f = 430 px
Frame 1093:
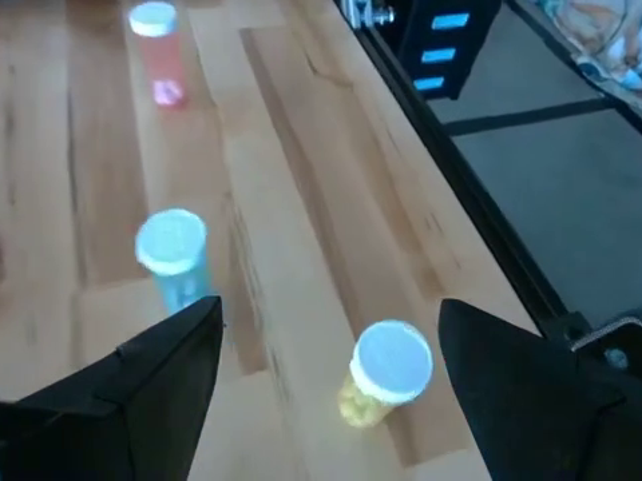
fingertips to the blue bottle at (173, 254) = 8.3 centimetres
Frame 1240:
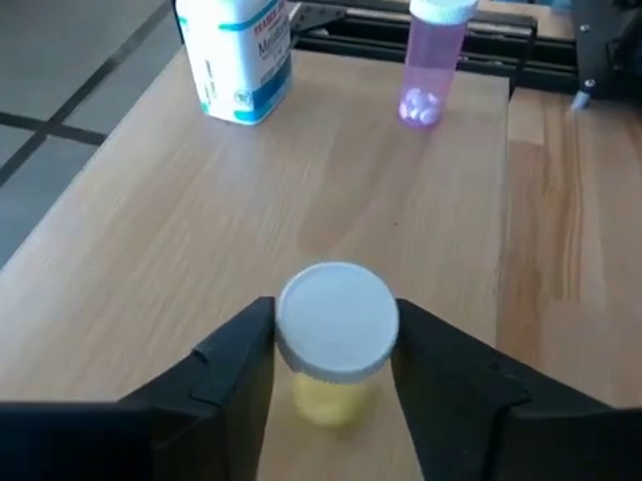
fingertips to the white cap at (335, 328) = 1.8 centimetres
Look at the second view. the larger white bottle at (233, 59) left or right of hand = Left
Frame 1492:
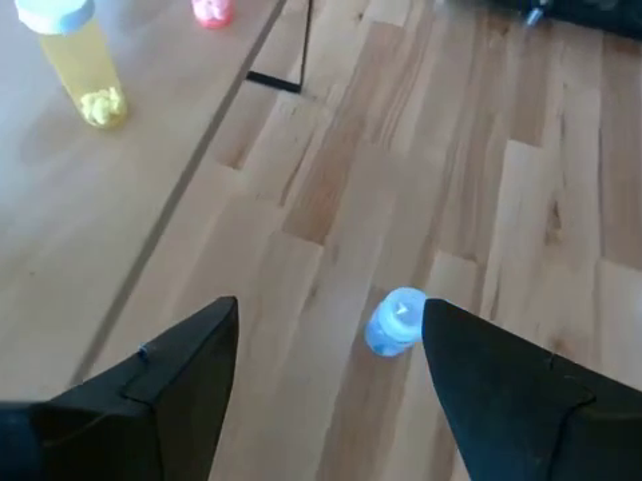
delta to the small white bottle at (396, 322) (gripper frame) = Right: 4.9 centimetres, down: 8.2 centimetres, forward: 13.9 centimetres
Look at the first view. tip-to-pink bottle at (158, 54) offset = Left: 9.9 centimetres, up: 7.5 centimetres, forward: 19.4 centimetres
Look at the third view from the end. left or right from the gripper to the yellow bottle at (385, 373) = Right
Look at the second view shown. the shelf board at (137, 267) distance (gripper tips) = 10.2 centimetres
